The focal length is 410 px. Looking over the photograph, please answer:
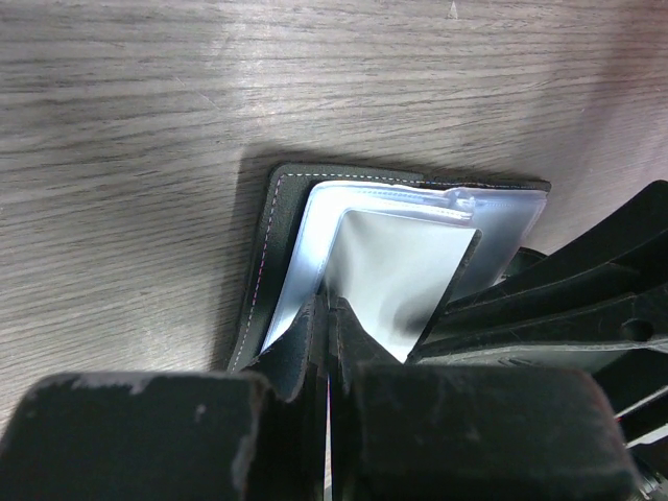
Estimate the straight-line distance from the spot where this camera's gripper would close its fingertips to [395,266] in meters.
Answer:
0.029

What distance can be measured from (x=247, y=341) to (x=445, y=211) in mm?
87

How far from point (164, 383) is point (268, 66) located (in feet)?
0.286

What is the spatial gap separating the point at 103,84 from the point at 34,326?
2.61 inches

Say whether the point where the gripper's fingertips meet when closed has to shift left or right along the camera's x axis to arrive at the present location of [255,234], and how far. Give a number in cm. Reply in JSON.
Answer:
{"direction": "left", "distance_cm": 2.1}

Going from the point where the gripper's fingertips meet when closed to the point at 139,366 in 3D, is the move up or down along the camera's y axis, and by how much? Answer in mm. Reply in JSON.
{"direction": "down", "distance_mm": 19}

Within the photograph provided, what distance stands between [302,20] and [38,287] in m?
0.092

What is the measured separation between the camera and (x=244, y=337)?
0.145 meters

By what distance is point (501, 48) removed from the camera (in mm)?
137

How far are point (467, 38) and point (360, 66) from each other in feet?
0.131

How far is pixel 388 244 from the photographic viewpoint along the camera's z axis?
0.146m

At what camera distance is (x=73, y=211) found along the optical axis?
0.312ft

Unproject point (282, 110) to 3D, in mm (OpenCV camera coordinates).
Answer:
(-14, -38, 108)

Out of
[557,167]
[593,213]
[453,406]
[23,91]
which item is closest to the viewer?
[453,406]

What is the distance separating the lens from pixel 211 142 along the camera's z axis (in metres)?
0.103

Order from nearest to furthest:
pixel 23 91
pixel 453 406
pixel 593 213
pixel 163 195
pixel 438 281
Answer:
pixel 453 406, pixel 23 91, pixel 163 195, pixel 438 281, pixel 593 213

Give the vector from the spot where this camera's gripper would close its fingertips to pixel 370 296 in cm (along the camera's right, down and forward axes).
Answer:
(1.7, -0.1, 0.7)

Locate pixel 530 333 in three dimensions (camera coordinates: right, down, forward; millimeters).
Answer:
(73, 30, 152)

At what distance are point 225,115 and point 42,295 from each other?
0.214ft

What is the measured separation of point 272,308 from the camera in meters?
0.142

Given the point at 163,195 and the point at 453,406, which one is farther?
the point at 163,195

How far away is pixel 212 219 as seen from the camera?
4.58 inches

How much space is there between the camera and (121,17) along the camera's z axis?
7.9cm

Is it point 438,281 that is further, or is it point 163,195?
point 438,281

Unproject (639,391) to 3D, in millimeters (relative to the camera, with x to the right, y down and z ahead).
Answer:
(113, 52, 150)

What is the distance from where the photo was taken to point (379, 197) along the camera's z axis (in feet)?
0.443

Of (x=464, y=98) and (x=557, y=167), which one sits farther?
(x=557, y=167)
